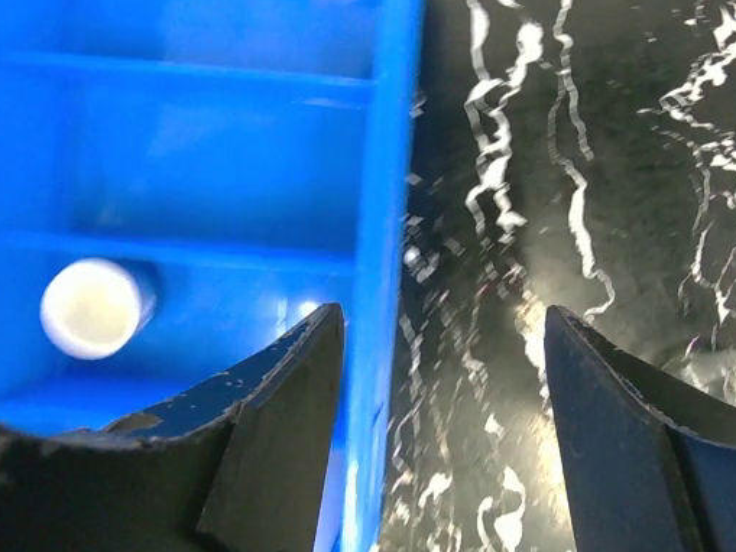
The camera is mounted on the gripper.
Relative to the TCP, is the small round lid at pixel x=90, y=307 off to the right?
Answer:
no
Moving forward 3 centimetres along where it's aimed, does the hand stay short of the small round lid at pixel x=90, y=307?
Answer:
yes
